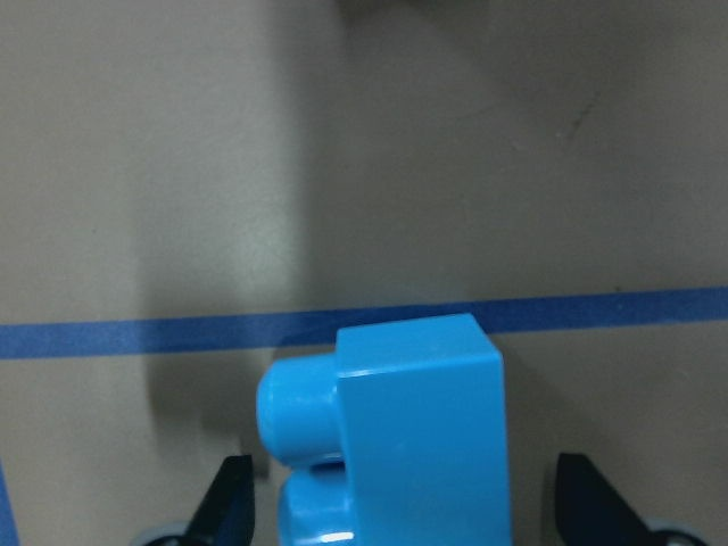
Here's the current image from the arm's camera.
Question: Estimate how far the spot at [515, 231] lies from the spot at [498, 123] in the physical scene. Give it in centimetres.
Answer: 2.9 cm

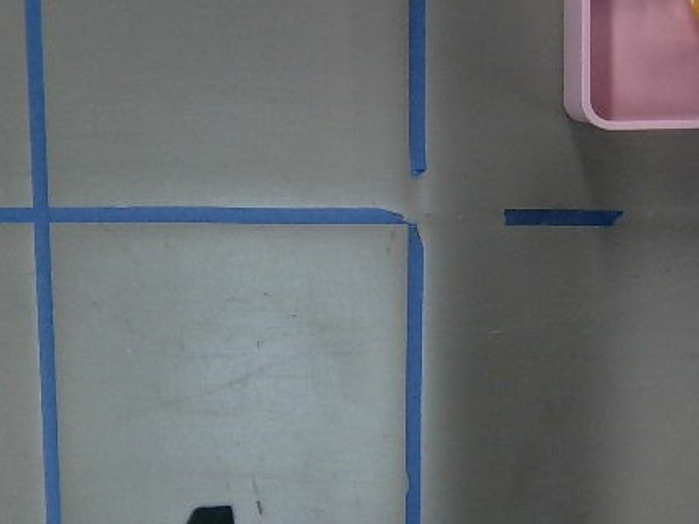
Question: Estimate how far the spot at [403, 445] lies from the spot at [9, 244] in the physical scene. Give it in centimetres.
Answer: 28.5 cm

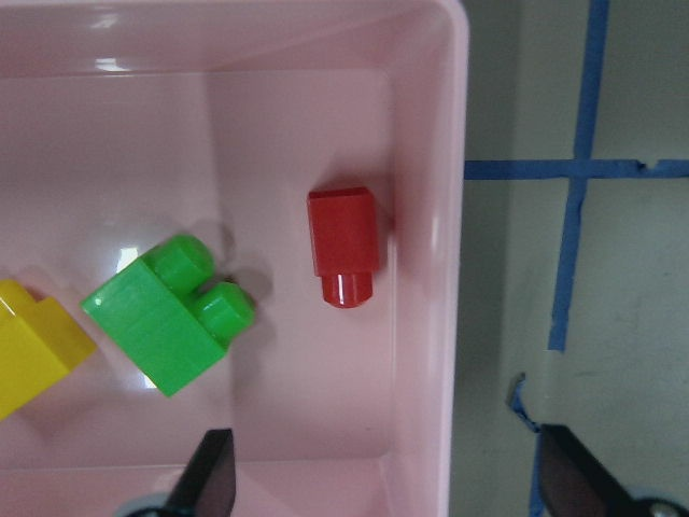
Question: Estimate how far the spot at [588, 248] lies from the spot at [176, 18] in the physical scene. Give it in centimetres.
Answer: 23.1 cm

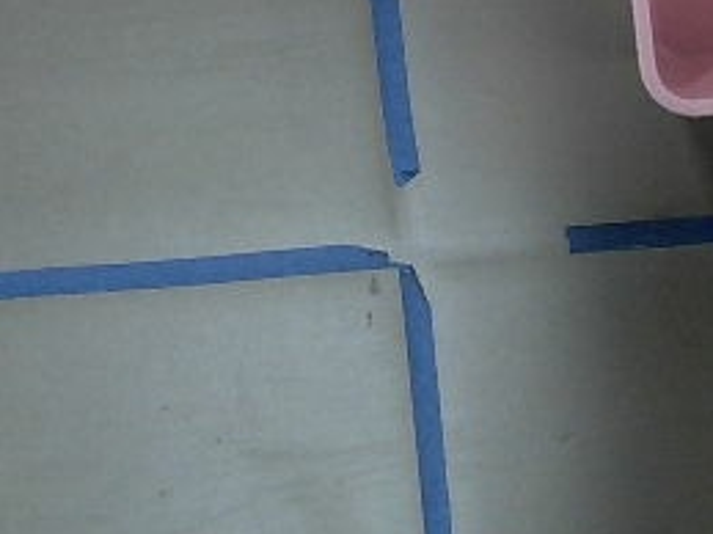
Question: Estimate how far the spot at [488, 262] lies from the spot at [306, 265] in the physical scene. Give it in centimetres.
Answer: 6.5 cm

